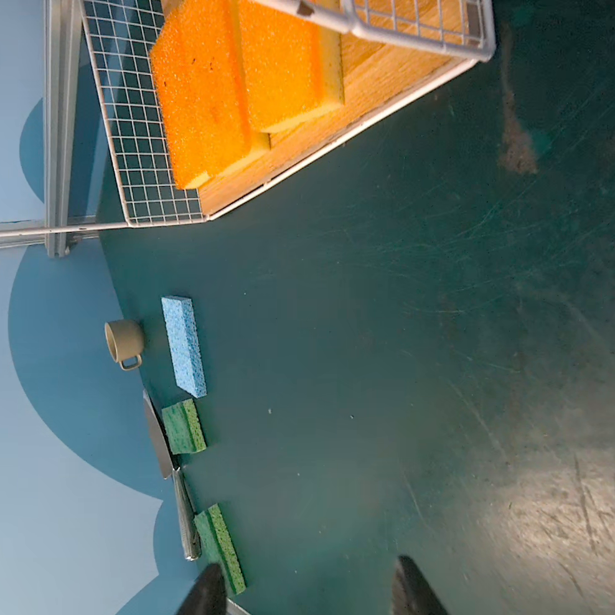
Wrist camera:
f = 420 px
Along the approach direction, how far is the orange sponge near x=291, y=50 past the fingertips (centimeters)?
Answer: 21.2 cm
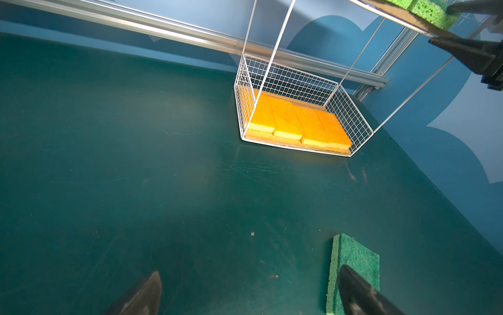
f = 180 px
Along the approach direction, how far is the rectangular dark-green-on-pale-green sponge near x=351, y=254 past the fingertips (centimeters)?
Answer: 12.4 cm
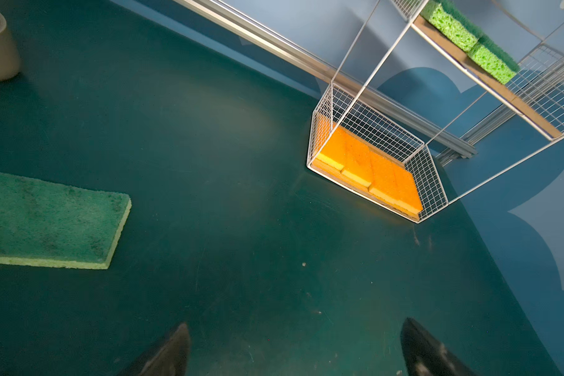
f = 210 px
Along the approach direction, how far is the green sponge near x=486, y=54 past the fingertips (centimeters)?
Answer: 22.9 cm
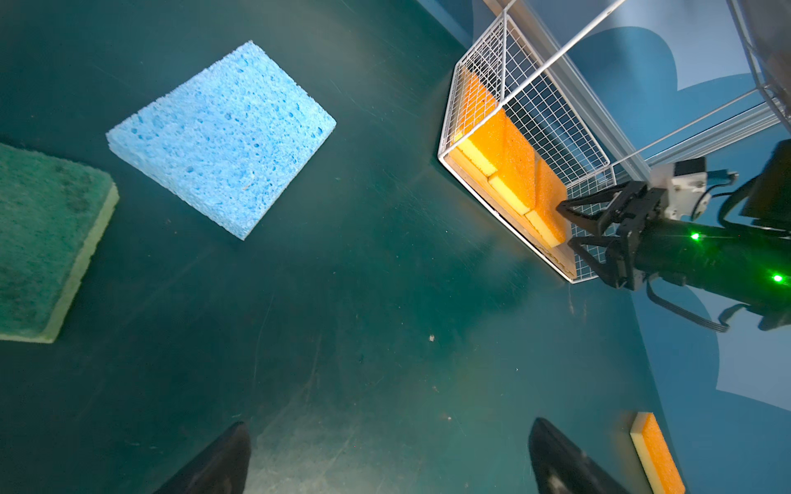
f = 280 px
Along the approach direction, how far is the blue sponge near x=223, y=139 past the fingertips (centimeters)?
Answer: 11.5 cm
